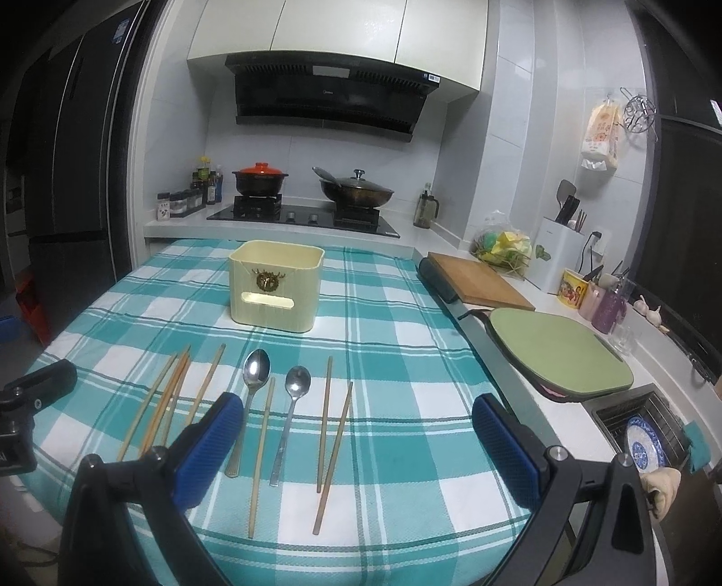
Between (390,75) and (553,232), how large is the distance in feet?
2.810

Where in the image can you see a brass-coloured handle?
(235, 455)

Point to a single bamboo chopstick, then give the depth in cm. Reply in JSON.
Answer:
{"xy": [259, 457], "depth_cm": 26.1}

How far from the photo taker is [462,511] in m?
0.231

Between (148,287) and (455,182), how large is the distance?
1.216m

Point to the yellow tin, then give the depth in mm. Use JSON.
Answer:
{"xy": [573, 289], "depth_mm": 697}

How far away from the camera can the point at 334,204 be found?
1366 millimetres

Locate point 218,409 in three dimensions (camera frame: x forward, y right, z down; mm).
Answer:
(95, -55, 38)

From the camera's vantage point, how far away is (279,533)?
0.190 metres

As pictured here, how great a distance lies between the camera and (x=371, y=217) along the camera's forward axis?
110.2cm

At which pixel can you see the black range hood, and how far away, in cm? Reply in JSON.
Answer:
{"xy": [325, 102], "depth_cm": 98.3}

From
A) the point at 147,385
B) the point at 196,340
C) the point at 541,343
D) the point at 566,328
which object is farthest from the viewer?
the point at 566,328

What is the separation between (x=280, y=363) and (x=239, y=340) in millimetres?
90

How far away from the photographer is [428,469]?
282 mm

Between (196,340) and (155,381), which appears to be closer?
(155,381)

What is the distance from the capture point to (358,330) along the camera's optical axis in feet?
1.723

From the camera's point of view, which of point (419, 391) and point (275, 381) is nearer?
point (275, 381)

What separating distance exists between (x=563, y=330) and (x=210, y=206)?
145.1cm

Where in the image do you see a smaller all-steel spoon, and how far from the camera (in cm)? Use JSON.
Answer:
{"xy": [291, 415], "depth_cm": 32.8}

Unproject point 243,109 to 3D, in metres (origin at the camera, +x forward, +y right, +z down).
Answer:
(0.980, -0.538, -0.969)

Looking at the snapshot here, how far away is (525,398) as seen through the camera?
13.32 inches

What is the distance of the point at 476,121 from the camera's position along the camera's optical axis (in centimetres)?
86.7
